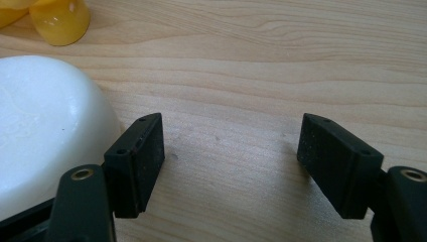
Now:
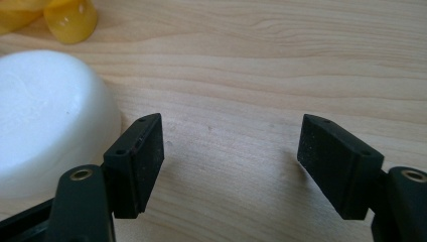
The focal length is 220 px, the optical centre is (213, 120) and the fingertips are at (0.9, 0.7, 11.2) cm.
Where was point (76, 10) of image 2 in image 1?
[66, 9]
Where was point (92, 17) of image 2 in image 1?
[84, 16]
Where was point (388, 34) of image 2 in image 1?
[395, 38]
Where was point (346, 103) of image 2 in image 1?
[358, 110]
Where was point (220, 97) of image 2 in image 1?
[226, 104]
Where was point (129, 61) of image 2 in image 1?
[126, 64]
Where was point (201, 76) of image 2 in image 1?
[205, 81]
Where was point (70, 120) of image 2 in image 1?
[66, 138]
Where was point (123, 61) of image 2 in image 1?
[119, 64]
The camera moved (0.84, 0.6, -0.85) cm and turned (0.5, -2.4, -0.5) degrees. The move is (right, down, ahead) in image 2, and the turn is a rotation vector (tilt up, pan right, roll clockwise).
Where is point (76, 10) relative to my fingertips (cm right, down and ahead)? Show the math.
In image 1: (66, 9)
Lens distortion: small
Corrected for the turn = (66, 9) rotated by (-0.5, 2.4, 0.5) degrees = (80, 13)
Shift in x = 80 − 76 = 4 px, too small to triangulate
Depth by eye ≈ 14.7 cm
Right of the camera ≈ -9.3 cm
Down from the camera ≈ -7.5 cm
From the fingertips = (right, down, depth) − fingertips = (-9.3, -7.5, 14.7) − (0.9, 0.7, 11.2) = (-10.2, -8.2, 3.5) cm
Is that point where the fingertips would close? no
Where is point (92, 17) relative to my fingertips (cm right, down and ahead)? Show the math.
In image 1: (84, 16)
Lens distortion: small
Corrected for the turn = (84, 16) rotated by (-0.5, 2.4, 0.5) degrees = (97, 20)
Shift in x = 97 − 92 = 5 px, too small to triangulate
Depth by eye ≈ 15.8 cm
Right of the camera ≈ -8.8 cm
Down from the camera ≈ -7.5 cm
From the fingertips = (right, down, depth) − fingertips = (-8.8, -7.5, 15.8) − (0.9, 0.7, 11.2) = (-9.7, -8.2, 4.6) cm
Is that point where the fingertips would close? no
